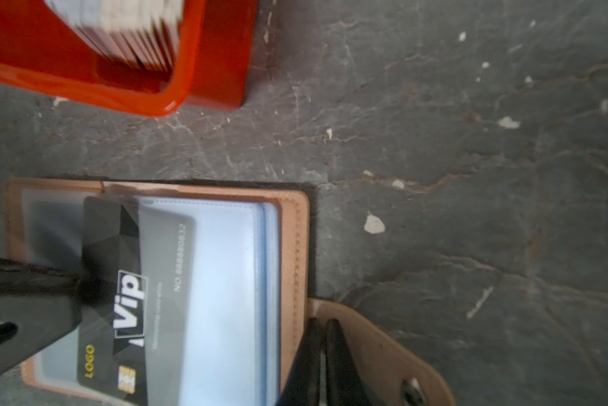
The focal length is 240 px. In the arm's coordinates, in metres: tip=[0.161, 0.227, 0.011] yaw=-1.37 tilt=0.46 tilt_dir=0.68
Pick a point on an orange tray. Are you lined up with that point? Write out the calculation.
Orange tray: pixel (49, 63)
Spot straight below the gripper: (323, 324)
Offset right in the image ≈ -0.105 m
Offset up in the image ≈ 0.100 m
Image right, in the arm's axes = (cos(yaw), sin(yaw)) = (cos(-1.37), sin(-1.37)) = (0.199, -0.980)
Image up, in the arm's axes = (-sin(yaw), cos(yaw)) = (0.980, 0.199)
Move = offset right * image right + offset up * image up = -0.105 * (0.199, -0.980) + 0.100 * (0.980, 0.199) = (0.077, 0.123) m
Target = tip + move = (0.161, 0.227) + (0.077, 0.123) = (0.238, 0.350) m
Distance to move = sqrt(0.077^2 + 0.123^2) = 0.145 m
Lined up (within 0.02 m)? 0.145 >= 0.02, so no
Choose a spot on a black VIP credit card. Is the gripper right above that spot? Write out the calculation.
Black VIP credit card: pixel (131, 328)
Spot straight below the gripper: (323, 324)
Offset right in the image ≈ -0.084 m
Offset up in the image ≈ -0.004 m
Image right, in the arm's axes = (cos(yaw), sin(yaw)) = (cos(-1.37), sin(-1.37)) = (0.199, -0.980)
Image up, in the arm's axes = (-sin(yaw), cos(yaw)) = (0.980, 0.199)
Move = offset right * image right + offset up * image up = -0.084 * (0.199, -0.980) + (-0.004) * (0.980, 0.199) = (-0.021, 0.082) m
Target = tip + move = (0.161, 0.227) + (-0.021, 0.082) = (0.140, 0.309) m
Distance to move = sqrt((-0.021)^2 + 0.082^2) = 0.085 m
Lined up (within 0.02 m)? 0.085 >= 0.02, so no
